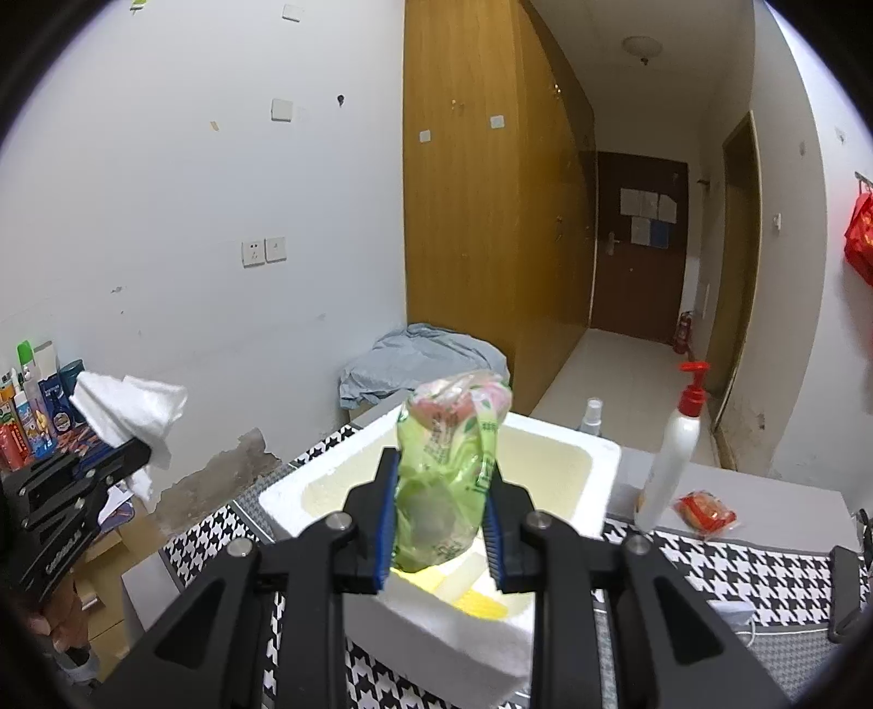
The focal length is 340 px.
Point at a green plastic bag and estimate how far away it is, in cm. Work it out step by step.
Location: (450, 422)
Edge pixels: (400, 459), (490, 482)
Span in pixels = sqrt((490 - 400)^2 + (482 - 459)^2) = 93 px
Physical span: about 2.9 cm
Depth = focal length * physical span / span in pixels = 340 * 2.9 / 93 = 10.6 cm
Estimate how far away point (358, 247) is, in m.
1.32
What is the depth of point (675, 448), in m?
0.26
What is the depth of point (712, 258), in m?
2.07
